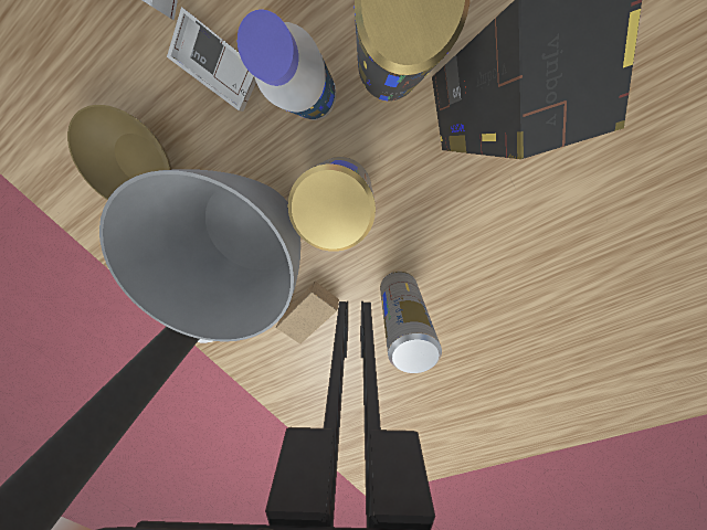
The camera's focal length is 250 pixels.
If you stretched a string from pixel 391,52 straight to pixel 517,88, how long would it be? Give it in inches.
3 inches
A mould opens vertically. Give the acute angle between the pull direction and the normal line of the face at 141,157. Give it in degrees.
0 deg
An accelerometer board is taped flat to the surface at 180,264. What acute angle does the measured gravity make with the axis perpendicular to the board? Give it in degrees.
79 deg
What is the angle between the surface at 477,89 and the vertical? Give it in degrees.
0 deg
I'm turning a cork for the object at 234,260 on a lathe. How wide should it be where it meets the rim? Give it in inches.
6 inches
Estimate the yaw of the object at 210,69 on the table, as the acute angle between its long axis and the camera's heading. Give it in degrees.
58 deg
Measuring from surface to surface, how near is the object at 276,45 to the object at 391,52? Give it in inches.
1 inch
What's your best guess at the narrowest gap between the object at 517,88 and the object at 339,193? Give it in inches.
3 inches
